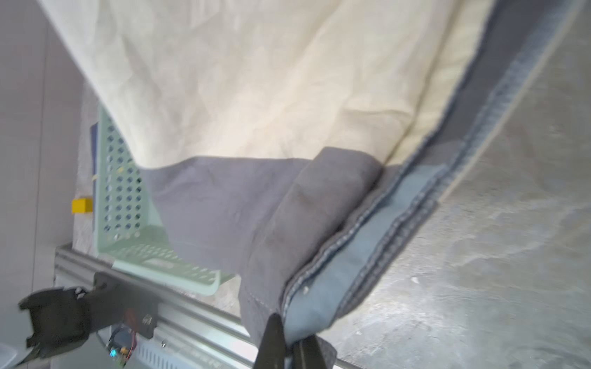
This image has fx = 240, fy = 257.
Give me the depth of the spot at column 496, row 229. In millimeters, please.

About 216 mm from the camera.

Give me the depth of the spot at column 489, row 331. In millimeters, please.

About 217 mm from the camera.

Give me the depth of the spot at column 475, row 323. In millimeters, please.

About 222 mm from the camera.

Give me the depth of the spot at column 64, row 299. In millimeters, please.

About 365 mm from the camera.

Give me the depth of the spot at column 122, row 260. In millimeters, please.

About 334 mm from the camera.

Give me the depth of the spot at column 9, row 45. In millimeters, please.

About 500 mm from the camera.

